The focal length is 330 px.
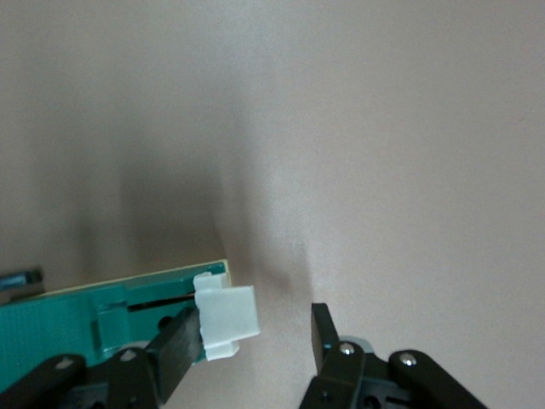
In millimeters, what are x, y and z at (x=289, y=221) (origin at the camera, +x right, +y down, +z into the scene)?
(10, 10, 209)

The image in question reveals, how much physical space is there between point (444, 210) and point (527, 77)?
0.117 meters

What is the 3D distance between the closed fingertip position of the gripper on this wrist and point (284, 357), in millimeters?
56

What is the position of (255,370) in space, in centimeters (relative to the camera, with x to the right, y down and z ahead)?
(-1.2, 10.1, 20.2)

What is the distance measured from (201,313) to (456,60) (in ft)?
0.767

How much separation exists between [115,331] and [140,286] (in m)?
0.032

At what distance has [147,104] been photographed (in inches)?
7.98

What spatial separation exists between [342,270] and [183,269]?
3.87 inches

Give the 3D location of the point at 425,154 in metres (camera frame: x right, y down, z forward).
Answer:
(0.102, -0.035, 0.222)

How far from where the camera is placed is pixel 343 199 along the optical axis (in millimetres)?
214

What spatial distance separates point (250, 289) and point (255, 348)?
0.223 feet

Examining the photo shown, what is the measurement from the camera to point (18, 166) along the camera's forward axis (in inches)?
7.56

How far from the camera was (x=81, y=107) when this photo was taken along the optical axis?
0.649ft

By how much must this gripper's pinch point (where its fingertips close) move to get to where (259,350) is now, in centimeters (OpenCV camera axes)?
(0.1, 3.0, 3.9)

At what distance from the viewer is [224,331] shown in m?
0.151

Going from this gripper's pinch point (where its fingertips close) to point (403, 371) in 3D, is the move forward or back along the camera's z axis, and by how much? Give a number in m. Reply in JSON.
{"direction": "back", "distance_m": 0.063}

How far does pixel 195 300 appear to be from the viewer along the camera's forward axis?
154mm

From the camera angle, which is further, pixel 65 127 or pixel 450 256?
pixel 450 256

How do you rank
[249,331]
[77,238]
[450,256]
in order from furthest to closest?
[450,256]
[77,238]
[249,331]

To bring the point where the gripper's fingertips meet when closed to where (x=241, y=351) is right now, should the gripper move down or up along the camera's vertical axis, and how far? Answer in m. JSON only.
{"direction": "down", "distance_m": 0.030}

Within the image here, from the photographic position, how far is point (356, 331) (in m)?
0.210

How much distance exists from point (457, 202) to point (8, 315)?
0.884 ft

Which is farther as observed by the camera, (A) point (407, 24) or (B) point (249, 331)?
(A) point (407, 24)

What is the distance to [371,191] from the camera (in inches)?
8.51

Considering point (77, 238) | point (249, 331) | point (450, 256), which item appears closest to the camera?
point (249, 331)

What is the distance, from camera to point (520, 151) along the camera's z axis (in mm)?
230

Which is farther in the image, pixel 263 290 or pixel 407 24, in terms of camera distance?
pixel 407 24
